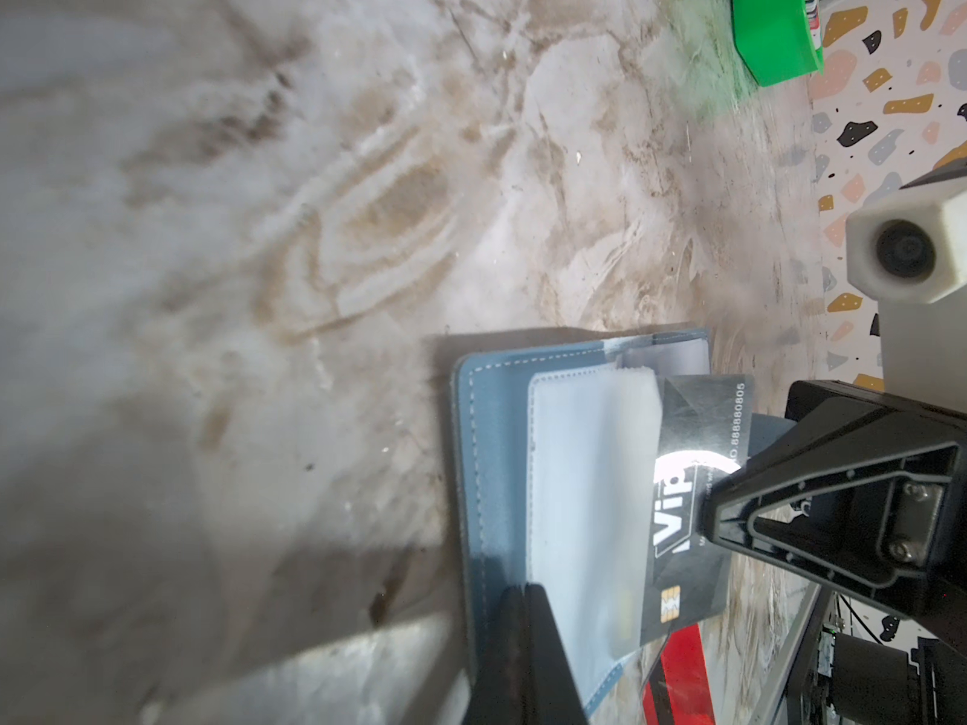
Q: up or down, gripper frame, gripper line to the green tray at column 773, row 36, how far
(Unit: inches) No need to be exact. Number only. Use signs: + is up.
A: 6
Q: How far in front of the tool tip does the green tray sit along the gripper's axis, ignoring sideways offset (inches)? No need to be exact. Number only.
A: 11
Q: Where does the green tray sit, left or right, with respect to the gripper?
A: right
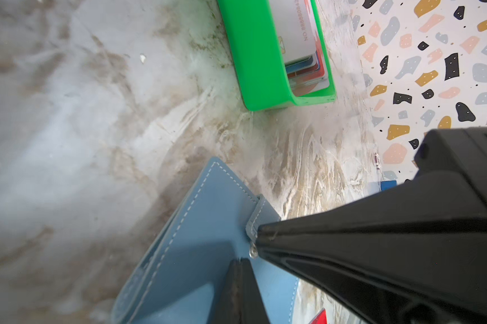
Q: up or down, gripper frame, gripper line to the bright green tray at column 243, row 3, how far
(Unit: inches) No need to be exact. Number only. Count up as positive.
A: 5
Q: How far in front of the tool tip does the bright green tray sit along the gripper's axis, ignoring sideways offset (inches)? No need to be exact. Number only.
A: 3
